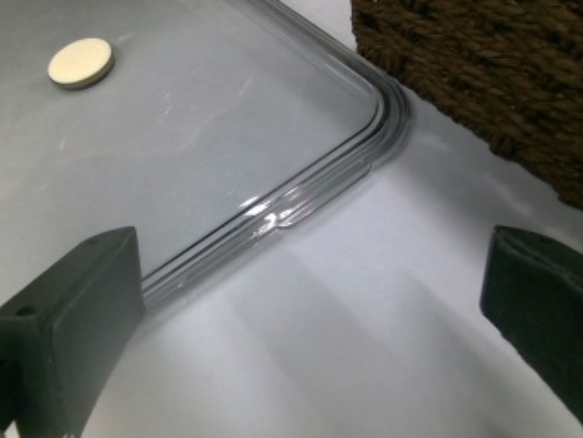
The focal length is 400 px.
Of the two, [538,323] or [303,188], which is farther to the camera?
[303,188]

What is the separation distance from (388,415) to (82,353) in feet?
0.269

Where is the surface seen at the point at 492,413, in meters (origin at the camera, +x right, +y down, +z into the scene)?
(0.053, 0.051, 0.106)

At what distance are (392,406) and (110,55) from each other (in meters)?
0.206

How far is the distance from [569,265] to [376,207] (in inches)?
2.86

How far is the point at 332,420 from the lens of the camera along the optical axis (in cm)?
11.0

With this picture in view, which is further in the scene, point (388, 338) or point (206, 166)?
point (206, 166)

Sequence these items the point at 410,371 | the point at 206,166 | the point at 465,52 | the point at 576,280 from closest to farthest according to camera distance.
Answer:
the point at 576,280
the point at 410,371
the point at 465,52
the point at 206,166

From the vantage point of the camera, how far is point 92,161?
0.173m

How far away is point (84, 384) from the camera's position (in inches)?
2.63

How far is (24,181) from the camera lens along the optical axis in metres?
0.173

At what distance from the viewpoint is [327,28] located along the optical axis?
0.197 meters

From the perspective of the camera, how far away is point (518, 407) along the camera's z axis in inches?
4.18

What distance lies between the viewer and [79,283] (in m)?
0.067

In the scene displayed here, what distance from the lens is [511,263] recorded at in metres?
0.083

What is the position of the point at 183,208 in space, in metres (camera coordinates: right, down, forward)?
(-0.042, -0.004, 0.152)

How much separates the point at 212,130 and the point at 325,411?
0.390 feet
